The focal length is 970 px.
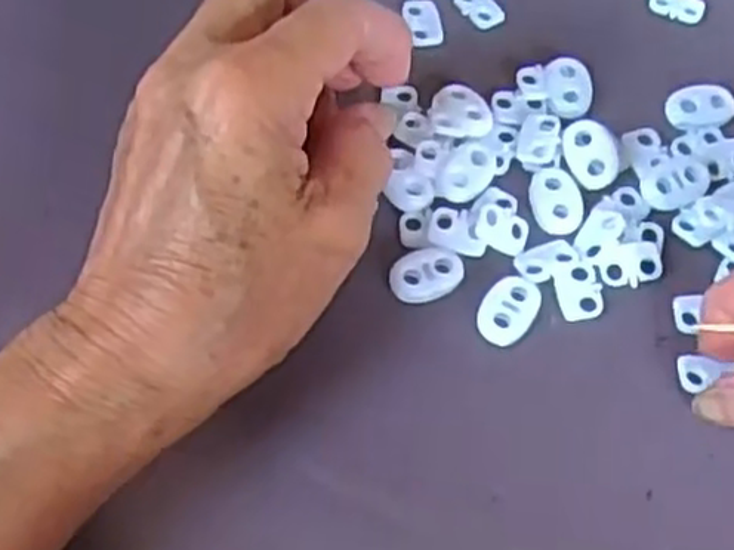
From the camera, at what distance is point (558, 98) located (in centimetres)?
32.1

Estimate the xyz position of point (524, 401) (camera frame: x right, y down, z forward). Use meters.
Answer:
(0.045, 0.036, 0.278)

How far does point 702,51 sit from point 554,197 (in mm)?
82

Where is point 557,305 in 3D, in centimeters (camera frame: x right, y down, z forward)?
(5.7, 0.9, 29.1)

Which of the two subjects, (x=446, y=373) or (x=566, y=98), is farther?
(x=566, y=98)

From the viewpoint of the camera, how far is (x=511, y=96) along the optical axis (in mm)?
323

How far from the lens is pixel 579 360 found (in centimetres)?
28.5

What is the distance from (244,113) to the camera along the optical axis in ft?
0.76

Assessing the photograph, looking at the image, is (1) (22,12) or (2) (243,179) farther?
(1) (22,12)

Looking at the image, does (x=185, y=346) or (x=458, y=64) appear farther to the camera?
(x=458, y=64)

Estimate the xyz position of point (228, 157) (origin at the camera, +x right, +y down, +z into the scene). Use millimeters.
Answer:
(-33, -28, 231)

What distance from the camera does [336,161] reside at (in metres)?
0.26

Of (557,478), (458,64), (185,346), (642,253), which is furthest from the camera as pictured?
(458,64)

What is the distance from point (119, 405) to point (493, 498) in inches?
4.24

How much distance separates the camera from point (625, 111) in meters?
0.32

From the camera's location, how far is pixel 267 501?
0.874 feet

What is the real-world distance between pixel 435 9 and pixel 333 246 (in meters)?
0.13

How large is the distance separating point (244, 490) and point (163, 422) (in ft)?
0.15

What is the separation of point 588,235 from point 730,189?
50mm

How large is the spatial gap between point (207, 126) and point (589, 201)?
13.0 cm

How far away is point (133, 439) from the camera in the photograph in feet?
0.75

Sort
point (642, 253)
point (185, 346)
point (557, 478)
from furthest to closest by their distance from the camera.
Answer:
point (642, 253) > point (557, 478) > point (185, 346)

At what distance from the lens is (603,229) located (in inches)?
11.77
